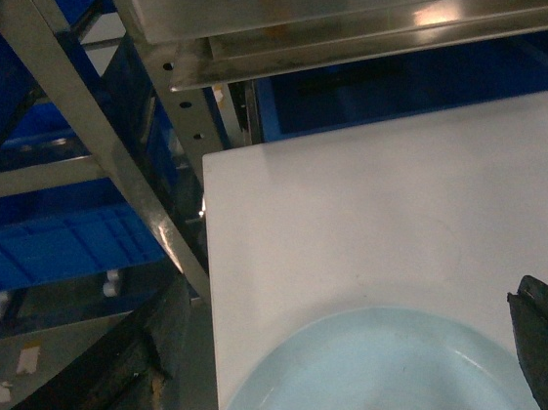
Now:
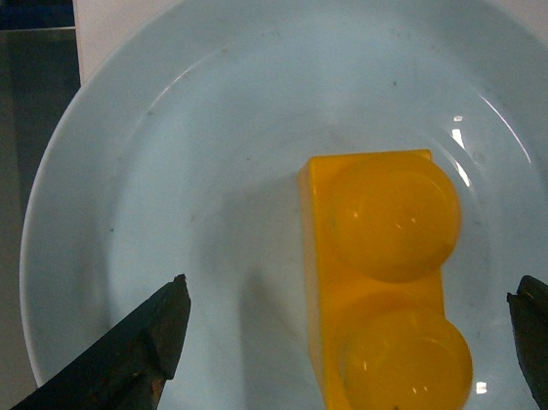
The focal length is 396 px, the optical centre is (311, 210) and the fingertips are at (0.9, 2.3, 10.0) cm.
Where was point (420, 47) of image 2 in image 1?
[415, 342]
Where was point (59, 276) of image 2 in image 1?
out of view
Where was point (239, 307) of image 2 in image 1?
out of view
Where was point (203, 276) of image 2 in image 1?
out of view
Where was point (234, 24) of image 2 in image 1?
[304, 348]
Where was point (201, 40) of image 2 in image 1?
[286, 361]
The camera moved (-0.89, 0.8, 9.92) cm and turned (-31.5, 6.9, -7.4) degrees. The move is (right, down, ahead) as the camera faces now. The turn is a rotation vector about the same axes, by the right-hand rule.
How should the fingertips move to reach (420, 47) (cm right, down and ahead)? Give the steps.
Same point in image 1: (415, 342)
Lens distortion: small
Corrected for the turn = (415, 342) rotated by (31.5, -6.9, 7.4) degrees = (359, 127)
Shift in y = 127 - 47 = 80 px
Pixels from centre = 127 - 210 = -83 px
Depth = (focal length · move down - pixels from centre · move ahead) / shift = (396 · 0.8 - (-83) · 9.92) / 80 = (316.8 - (-823.36)) / 80 = 1140.16 / 80 = 14.3 cm
Right of the camera = (x - centre x) · depth / focal length = (420 - 311) · 14.3 / 396 = 3.9 cm
Down from the camera = (y - centre y) · depth / focal length = (47 - 210) · 14.3 / 396 = -5.9 cm
Offset = (right, down, depth) - fingertips = (3.9, -5.9, 14.3) - (0.9, 2.3, 10.0) = (3.0, -8.2, 4.3) cm
Between the fingers? no
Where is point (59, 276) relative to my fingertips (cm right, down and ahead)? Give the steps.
Same point in image 1: out of view, so can't triangulate
Estimated depth ≈ 11.0 cm
Right of the camera = (x - centre x) · depth / focal length = (59 - 311) · 11.0 / 396 = -7.0 cm
Down from the camera = (y - centre y) · depth / focal length = (276 - 210) · 11.0 / 396 = 1.8 cm
Offset = (right, down, depth) - fingertips = (-7.0, 1.8, 11.0) - (0.9, 2.3, 10.0) = (-7.9, -0.5, 1.0) cm
Between the fingers? no
